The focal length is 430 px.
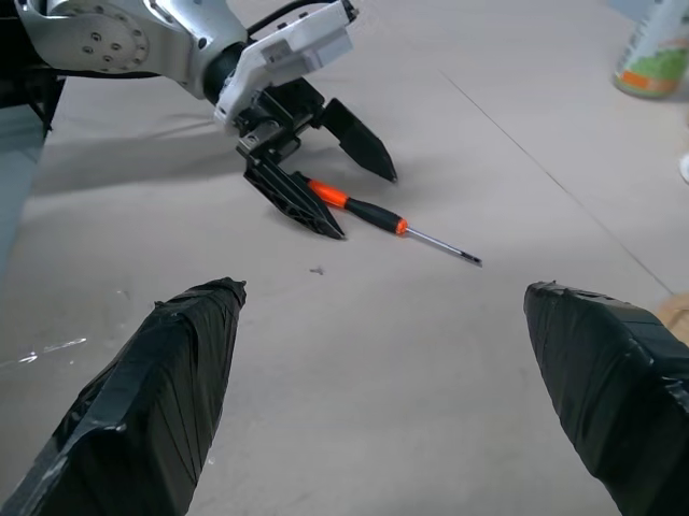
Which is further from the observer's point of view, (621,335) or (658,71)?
(658,71)

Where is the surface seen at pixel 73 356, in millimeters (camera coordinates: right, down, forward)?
(-142, 53, 229)

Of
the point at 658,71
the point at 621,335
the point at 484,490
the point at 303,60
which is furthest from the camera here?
the point at 658,71

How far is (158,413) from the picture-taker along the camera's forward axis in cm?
6.0

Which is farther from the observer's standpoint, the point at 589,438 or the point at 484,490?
the point at 484,490

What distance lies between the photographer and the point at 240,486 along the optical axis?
181 mm

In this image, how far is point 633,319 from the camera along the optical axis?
70 mm

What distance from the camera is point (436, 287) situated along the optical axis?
0.862 feet

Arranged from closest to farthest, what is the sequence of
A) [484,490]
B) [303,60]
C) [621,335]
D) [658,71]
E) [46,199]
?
1. [621,335]
2. [484,490]
3. [303,60]
4. [46,199]
5. [658,71]

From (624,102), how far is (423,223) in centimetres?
30.8

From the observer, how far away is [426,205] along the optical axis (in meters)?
0.317

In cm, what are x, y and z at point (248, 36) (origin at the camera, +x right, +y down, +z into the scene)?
(-6.3, -15.5, 29.8)

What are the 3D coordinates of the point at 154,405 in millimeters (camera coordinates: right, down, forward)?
(-26, 21, 59)

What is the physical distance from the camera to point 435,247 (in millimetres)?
287

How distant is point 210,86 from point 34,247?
0.160 metres

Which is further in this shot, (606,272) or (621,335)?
(606,272)

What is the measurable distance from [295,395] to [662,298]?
234 mm

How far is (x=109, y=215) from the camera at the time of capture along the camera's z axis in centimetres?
30.2

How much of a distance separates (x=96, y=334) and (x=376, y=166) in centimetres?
22.1

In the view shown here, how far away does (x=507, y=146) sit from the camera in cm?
38.0

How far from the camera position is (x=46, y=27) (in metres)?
0.256

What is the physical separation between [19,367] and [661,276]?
38.5 centimetres

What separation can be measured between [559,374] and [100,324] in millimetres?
240
